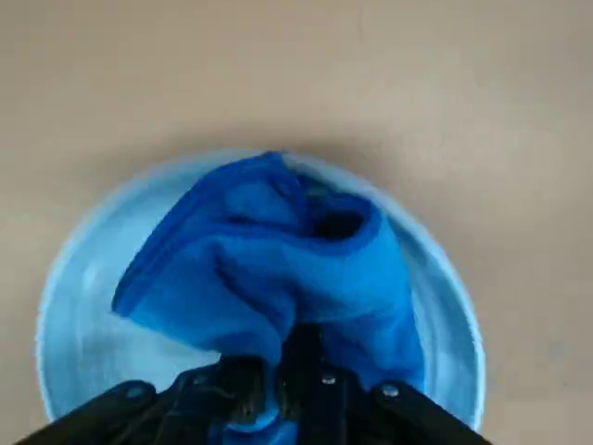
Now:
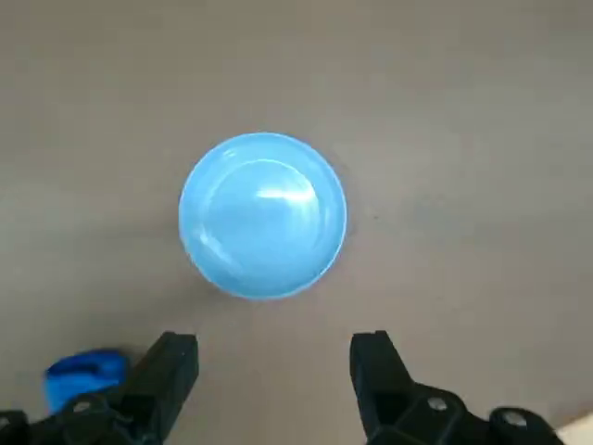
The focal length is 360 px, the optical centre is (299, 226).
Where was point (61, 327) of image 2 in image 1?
out of view
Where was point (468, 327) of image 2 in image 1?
out of view
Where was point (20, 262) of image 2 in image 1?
out of view
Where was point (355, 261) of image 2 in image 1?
out of view
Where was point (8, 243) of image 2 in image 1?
out of view
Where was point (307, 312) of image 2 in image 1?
out of view
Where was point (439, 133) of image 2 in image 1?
out of view
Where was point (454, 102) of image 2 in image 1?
out of view
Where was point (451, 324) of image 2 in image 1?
out of view
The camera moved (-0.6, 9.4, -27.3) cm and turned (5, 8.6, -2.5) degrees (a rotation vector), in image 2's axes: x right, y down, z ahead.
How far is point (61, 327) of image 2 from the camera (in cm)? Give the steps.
Match in image 1: out of view, so can't triangulate
Depth by eye: about 43.6 cm
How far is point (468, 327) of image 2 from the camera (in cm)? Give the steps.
Match in image 1: out of view, so can't triangulate
Depth by eye: about 47.1 cm
